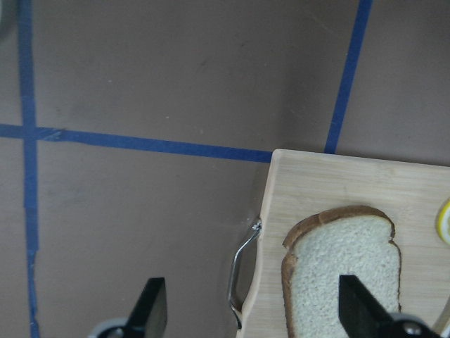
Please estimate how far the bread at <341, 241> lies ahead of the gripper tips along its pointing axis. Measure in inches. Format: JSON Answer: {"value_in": 4.5}
